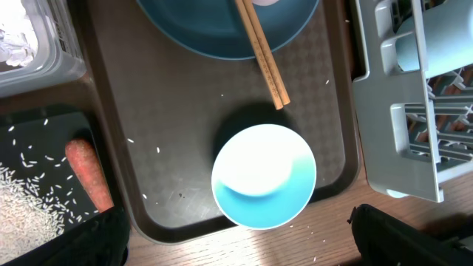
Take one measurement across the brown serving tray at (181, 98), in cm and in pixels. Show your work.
Physical span ≈ 30.4 cm
Edges: (103, 123), (351, 96)
Apparent span = √((351 - 103)² + (123 - 96)²) = 249 px
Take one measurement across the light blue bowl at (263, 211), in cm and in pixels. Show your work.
Physical span ≈ 12.0 cm
Edges: (225, 215), (302, 138)
Apparent span = √((302 - 225)² + (215 - 138)²) = 109 px
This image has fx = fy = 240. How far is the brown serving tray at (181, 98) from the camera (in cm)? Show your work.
Depth = focal length · physical span / apparent span = 240 · 30.4 / 249 = 29.3 cm
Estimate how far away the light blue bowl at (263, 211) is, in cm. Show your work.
Depth = focal length · physical span / apparent span = 240 · 12.0 / 109 = 26.4 cm
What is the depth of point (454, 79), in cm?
32.6
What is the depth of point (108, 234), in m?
0.083
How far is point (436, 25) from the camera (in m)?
0.236
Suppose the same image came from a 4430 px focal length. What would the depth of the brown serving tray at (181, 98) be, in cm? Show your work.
Depth = focal length · physical span / apparent span = 4430 · 30.4 / 249 = 540.9 cm
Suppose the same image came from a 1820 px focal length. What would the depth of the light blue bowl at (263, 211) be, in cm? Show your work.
Depth = focal length · physical span / apparent span = 1820 · 12.0 / 109 = 200.4 cm
